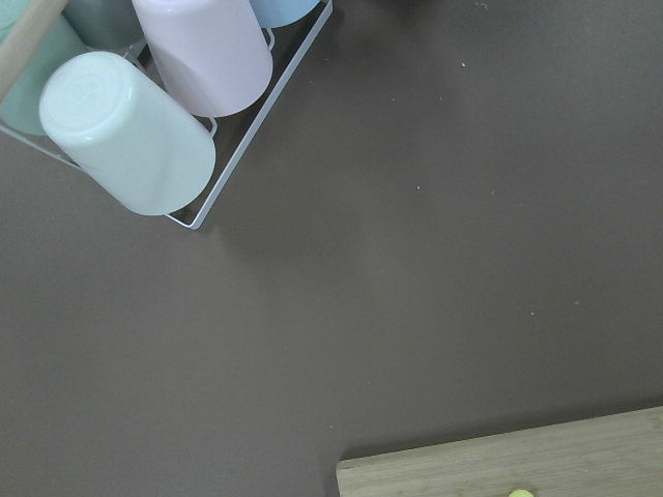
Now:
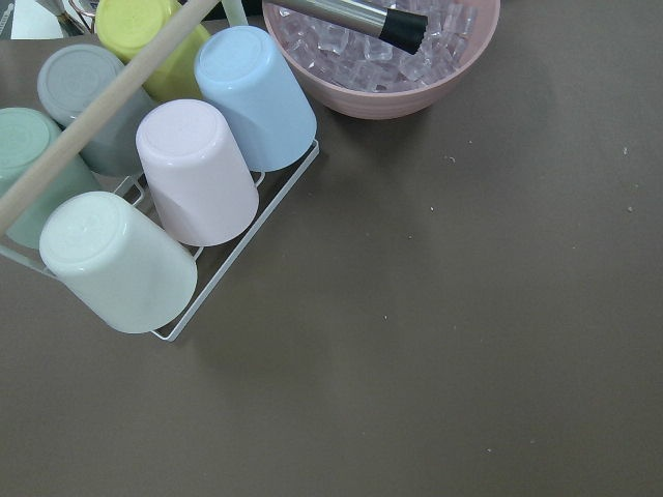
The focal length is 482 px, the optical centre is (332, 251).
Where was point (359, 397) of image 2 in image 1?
[395, 271]
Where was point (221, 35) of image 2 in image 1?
out of view
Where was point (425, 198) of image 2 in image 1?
[455, 53]
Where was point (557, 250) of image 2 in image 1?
[604, 100]
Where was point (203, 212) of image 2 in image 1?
[213, 73]
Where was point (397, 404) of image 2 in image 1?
[434, 275]
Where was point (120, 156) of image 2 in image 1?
[114, 20]
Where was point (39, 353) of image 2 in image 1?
[62, 251]
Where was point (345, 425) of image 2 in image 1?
[382, 299]
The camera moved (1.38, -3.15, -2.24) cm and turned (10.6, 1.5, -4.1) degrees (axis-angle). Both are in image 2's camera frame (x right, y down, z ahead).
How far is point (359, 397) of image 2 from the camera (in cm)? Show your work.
Same point in image 1: (395, 271)
Lens distortion: small
Corrected for the turn = (395, 271) rotated by (-10.6, -1.5, 4.1) degrees = (379, 366)
Disparity in y = 366 - 397 = -31 px
Pixels from centre = 366 - 251 = 115 px
Depth = (focal length * move down - pixels from centre * move ahead) / disparity = (482 * (-3.15) - 115 * (-2.24)) / (-31) = (-1518.3 - (-257.6)) / (-31) = -1260.7 / (-31) = 40.7 cm
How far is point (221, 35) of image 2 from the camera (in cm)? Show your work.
Same point in image 1: out of view, so can't triangulate
Depth by eye: about 32.6 cm
